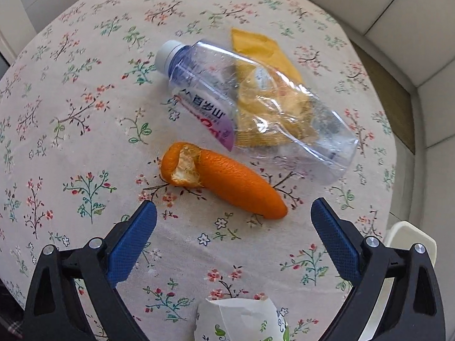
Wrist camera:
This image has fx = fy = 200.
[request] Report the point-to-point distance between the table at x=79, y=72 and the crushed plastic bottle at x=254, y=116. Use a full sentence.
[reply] In the real scene, the table at x=79, y=72 and the crushed plastic bottle at x=254, y=116 are separated by 20.2 centimetres, point to point.
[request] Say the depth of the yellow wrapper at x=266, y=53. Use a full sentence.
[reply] Along the camera's viewing axis, the yellow wrapper at x=266, y=53 is 19.3 centimetres out.
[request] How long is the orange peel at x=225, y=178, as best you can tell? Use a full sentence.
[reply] From one end to the other, the orange peel at x=225, y=178 is roughly 9.3 centimetres.
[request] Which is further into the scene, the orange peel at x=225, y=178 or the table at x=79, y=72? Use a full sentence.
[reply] Of the pair the orange peel at x=225, y=178 and the table at x=79, y=72, the one farther out is the table.
